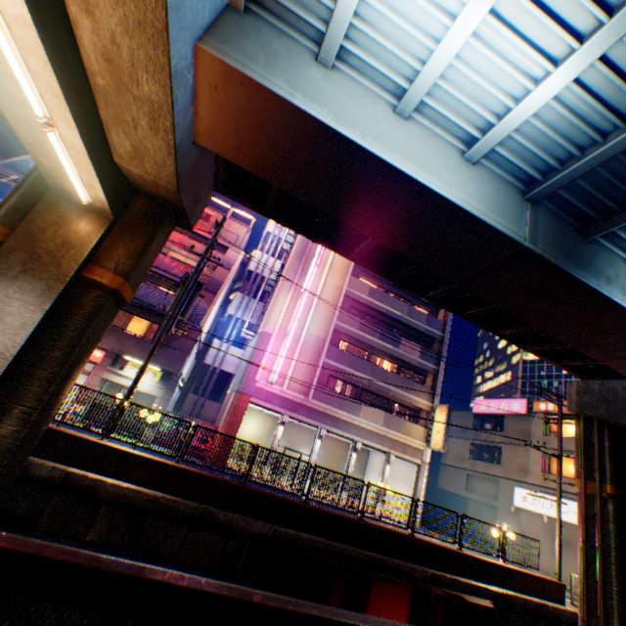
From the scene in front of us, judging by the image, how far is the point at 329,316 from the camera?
24609 mm

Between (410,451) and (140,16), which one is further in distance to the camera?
(410,451)

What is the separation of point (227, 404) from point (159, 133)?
1880 cm

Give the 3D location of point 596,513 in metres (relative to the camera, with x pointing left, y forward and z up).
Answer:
(-11.00, 12.16, -7.77)

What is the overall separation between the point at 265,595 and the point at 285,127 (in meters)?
6.59

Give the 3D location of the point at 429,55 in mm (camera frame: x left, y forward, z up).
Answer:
(-2067, 5535, 4558)

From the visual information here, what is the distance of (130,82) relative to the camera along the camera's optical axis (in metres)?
5.05

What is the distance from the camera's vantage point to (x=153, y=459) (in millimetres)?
9391

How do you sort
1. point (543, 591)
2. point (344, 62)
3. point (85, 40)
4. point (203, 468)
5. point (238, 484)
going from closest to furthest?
point (85, 40), point (344, 62), point (238, 484), point (543, 591), point (203, 468)

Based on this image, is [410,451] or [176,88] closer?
[176,88]

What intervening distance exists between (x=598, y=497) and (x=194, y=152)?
18.5 m

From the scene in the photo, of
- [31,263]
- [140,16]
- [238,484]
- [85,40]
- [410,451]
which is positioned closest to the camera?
[140,16]

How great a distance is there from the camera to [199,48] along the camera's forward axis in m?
5.07

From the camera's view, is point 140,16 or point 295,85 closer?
point 140,16

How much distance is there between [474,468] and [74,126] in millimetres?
37704

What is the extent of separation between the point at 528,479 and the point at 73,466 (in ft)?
104

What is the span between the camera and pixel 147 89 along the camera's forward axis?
507 centimetres

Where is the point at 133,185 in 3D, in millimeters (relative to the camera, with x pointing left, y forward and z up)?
(4704, 8203, 3345)

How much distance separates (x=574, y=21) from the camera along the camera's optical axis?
463 cm

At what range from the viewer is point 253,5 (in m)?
5.64

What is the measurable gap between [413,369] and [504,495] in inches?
538

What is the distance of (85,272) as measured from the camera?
780 centimetres

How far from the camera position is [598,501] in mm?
12281
